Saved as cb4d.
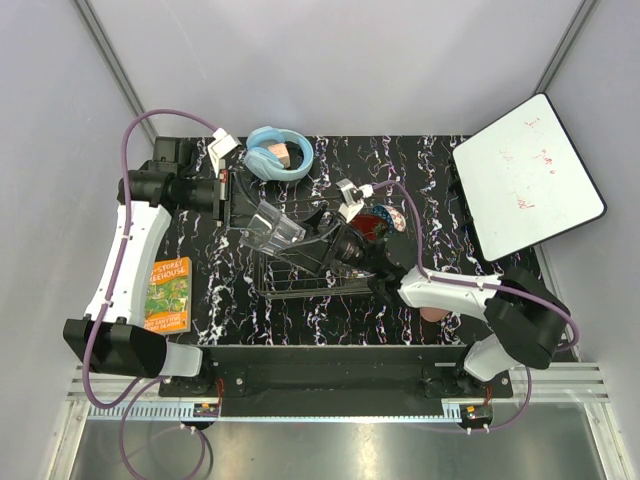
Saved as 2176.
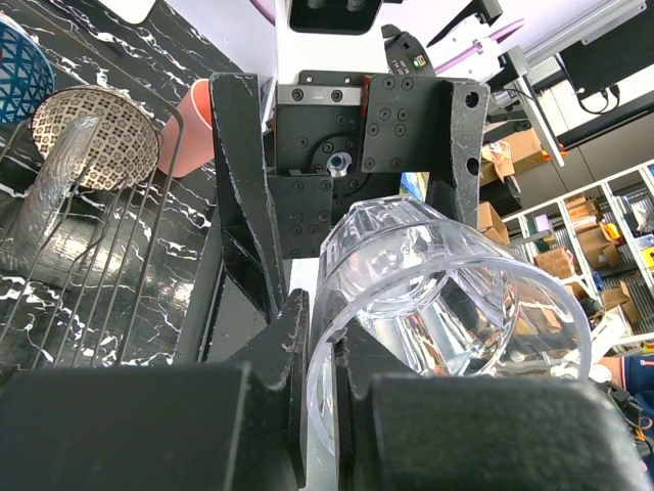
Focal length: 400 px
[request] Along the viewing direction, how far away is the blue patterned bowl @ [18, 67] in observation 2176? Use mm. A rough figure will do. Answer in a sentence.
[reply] From where the picture was taken, the blue patterned bowl @ [18, 67] in observation 2176 is about 373 mm away.
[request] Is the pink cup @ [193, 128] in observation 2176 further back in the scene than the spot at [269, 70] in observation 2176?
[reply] No.
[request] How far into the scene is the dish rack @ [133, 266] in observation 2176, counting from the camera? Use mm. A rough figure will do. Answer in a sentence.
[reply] The camera's distance to the dish rack @ [133, 266] in observation 2176 comes out to 473 mm.
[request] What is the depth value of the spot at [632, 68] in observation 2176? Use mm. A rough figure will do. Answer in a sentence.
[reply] The camera's distance to the spot at [632, 68] in observation 2176 comes out to 848 mm.
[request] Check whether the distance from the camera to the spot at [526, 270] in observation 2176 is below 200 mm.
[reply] Yes.
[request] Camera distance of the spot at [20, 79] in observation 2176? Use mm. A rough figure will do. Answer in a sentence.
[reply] Seen from the camera, the spot at [20, 79] in observation 2176 lies at a depth of 381 mm.
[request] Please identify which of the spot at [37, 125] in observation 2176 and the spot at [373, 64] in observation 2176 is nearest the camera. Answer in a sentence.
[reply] Of the spot at [373, 64] in observation 2176 and the spot at [37, 125] in observation 2176, the one nearer the lens is the spot at [373, 64] in observation 2176.
